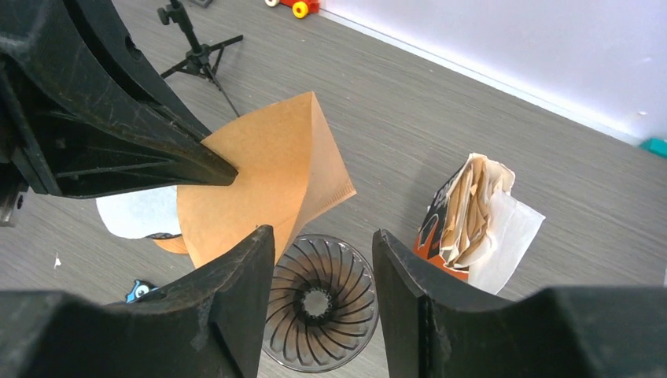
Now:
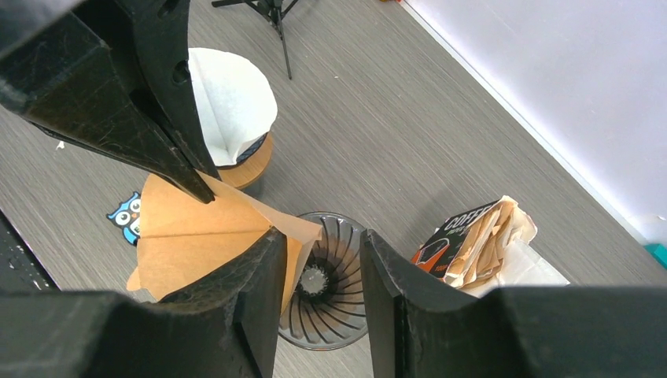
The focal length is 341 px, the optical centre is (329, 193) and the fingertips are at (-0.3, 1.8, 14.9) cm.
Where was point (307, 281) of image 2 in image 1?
[311, 305]
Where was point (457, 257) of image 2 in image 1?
[445, 230]
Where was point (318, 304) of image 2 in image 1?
[321, 326]
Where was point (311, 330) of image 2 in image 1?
[307, 354]
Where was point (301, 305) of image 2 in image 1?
[301, 330]
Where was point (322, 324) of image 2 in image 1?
[319, 348]
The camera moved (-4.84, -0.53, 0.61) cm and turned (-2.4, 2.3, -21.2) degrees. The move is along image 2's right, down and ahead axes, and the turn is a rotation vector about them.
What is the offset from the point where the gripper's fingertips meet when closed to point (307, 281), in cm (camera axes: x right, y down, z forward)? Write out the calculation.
Match in image 1: (311, 305)
Lens distortion: small
Without the rotation = (311, 305) rotated by (2.4, -2.3, 21.2) degrees = (261, 274)
Disparity in x = 261 - 307 = -46 px
Pixels from centre = 261 - 329 = -68 px
Depth = (focal length * move right - pixels from centre * move ahead) / disparity = (341 * (-4.84) - (-68) * 0.61) / (-46) = (-1650.44 - (-41.48)) / (-46) = -1608.96 / (-46) = 35.0 cm
Right of the camera = (x - centre x) * depth / focal length = (307 - 329) * 35.0 / 341 = -2.3 cm
Down from the camera = (y - centre y) * depth / focal length = (281 - 193) * 35.0 / 341 = 9.0 cm
From the fingertips = (right, down, depth) - fingertips = (-2.3, 9.0, 35.0) - (-0.3, 1.8, 14.9) = (-2.0, 7.2, 20.1) cm
Would closing now pinch that exact spot? no
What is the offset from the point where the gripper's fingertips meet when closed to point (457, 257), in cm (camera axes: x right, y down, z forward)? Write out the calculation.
Match in image 1: (445, 230)
Lens distortion: small
Without the rotation = (445, 230) rotated by (2.4, -2.3, 21.2) degrees = (411, 252)
Disparity in x = 411 - 457 = -46 px
Pixels from centre = 411 - 329 = 82 px
Depth = (focal length * move right - pixels from centre * move ahead) / disparity = (341 * (-4.84) - 82 * 0.61) / (-46) = (-1650.44 - 50.02) / (-46) = -1700.46 / (-46) = 37.0 cm
Right of the camera: about 14.0 cm
Down from the camera: about 7.1 cm
From the fingertips = (right, down, depth) - fingertips = (14.0, 7.1, 37.0) - (-0.3, 1.8, 14.9) = (14.3, 5.3, 22.1) cm
Would closing now pinch that exact spot? no
